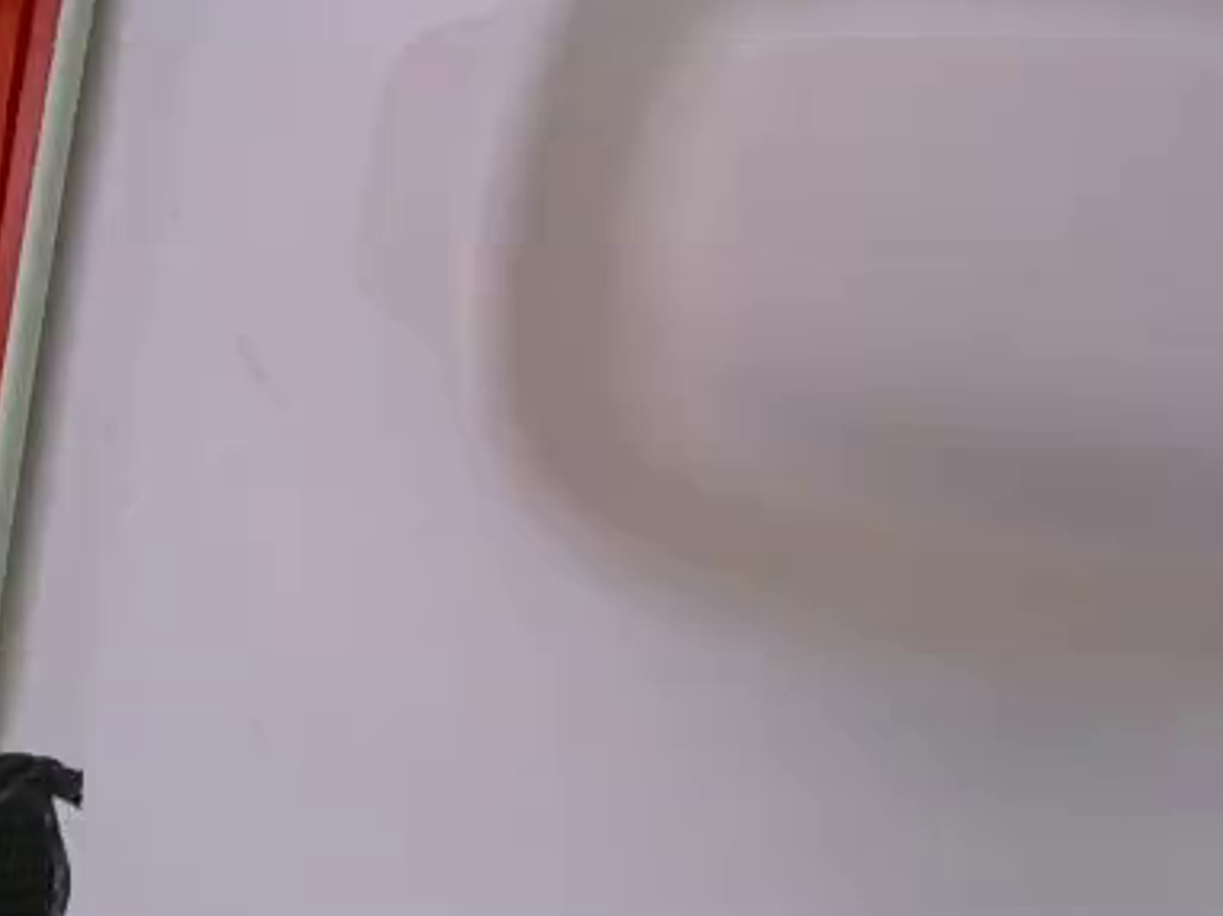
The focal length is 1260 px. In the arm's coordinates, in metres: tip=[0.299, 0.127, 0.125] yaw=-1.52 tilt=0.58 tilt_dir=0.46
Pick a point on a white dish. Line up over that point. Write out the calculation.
White dish: pixel (1054, 235)
Going straight down, the gripper lands at: (880, 595)
Error right in the image ≈ 0.036 m
Error up in the image ≈ 0.070 m
Image right, in the arm's axes = (cos(yaw), sin(yaw)) = (cos(-1.52), sin(-1.52)) = (0.051, -0.999)
Image up, in the arm's axes = (-sin(yaw), cos(yaw)) = (0.999, 0.051)
Move = error right * image right + error up * image up = 0.036 * (0.051, -0.999) + 0.070 * (0.999, 0.051) = (0.072, -0.032) m
Goal = tip + move = (0.299, 0.127) + (0.072, -0.032) = (0.371, 0.095) m
Length of the move = sqrt(0.072^2 + (-0.032)^2) = 0.079 m
Already lined up (within 0.02 m)? 0.079 >= 0.02, so no
